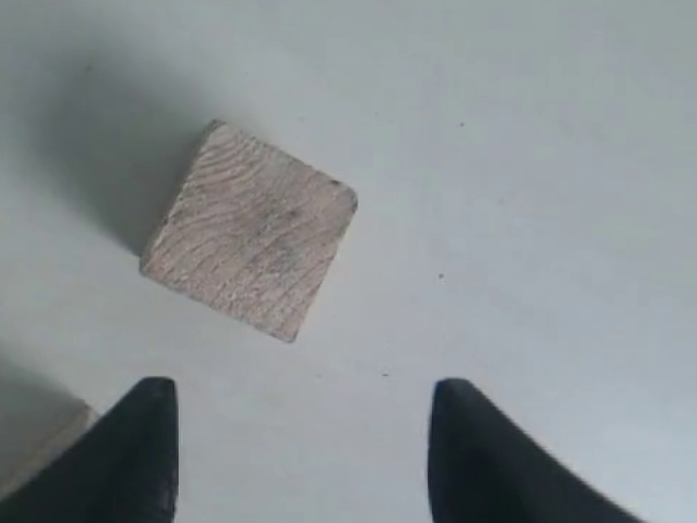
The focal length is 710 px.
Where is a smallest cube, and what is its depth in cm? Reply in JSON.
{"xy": [248, 238], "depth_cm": 20.0}
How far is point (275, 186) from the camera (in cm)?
20.1
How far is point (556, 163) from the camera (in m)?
0.273
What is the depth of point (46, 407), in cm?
23.7
